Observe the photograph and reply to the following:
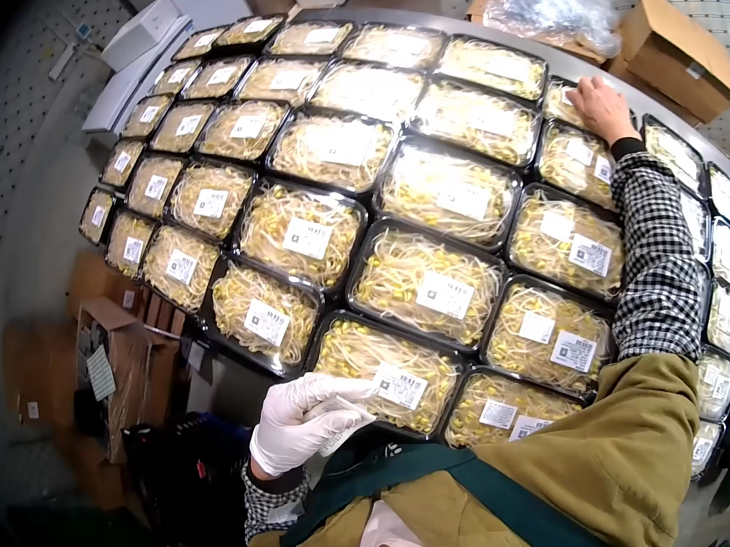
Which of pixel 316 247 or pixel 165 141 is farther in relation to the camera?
pixel 165 141

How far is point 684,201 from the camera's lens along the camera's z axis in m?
0.30

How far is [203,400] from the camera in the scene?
1.60 m

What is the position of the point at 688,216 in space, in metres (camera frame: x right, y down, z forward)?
(0.517, -0.106, 0.293)

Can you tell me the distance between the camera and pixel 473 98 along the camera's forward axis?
38.7cm

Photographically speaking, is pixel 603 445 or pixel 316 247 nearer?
pixel 603 445

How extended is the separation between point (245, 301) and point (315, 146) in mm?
234

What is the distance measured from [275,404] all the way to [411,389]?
6.93 inches

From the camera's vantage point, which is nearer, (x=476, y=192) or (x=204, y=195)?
(x=476, y=192)

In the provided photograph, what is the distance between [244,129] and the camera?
446 millimetres

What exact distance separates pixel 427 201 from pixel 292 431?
0.998ft

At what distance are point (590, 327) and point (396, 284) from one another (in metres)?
0.26

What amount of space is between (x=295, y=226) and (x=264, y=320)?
0.413 ft

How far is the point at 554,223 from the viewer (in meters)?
0.34

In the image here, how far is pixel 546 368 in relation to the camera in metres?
0.32

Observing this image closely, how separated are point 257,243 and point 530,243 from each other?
1.196 ft

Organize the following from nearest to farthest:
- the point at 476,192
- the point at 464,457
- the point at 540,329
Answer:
the point at 464,457
the point at 540,329
the point at 476,192

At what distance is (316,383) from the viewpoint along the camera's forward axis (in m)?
0.24

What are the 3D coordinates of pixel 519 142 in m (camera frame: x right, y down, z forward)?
(0.208, -0.188, 0.370)

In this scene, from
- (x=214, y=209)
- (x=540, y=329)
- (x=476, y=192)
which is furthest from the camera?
(x=214, y=209)

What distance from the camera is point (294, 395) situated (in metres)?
0.23

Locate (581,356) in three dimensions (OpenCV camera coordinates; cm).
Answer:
(26.4, 10.3, 30.7)

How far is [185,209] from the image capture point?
1.471ft
